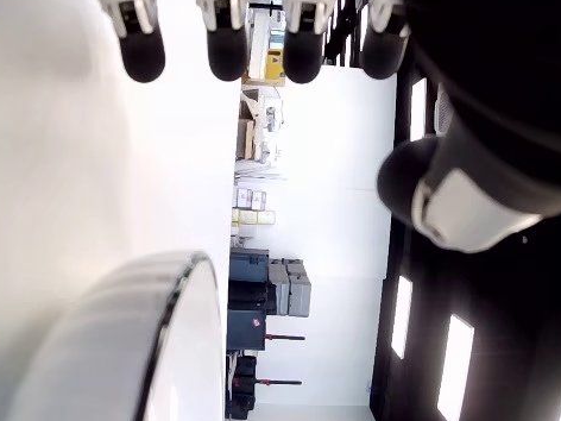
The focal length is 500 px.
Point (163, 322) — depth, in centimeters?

7.0 cm

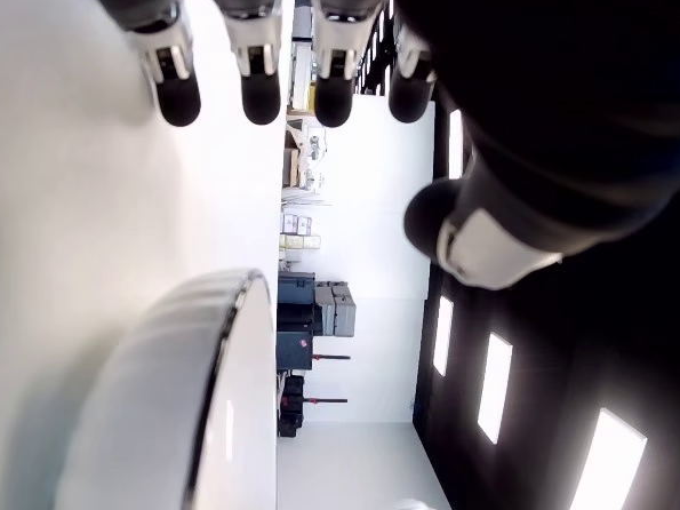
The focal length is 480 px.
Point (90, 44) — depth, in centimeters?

8.0 cm

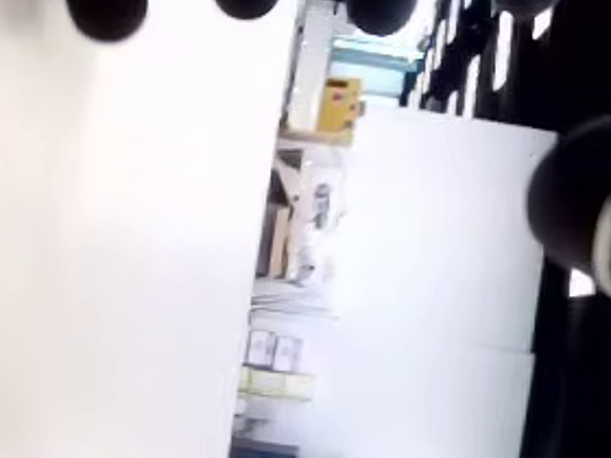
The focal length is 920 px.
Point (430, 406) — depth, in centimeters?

348.7 cm

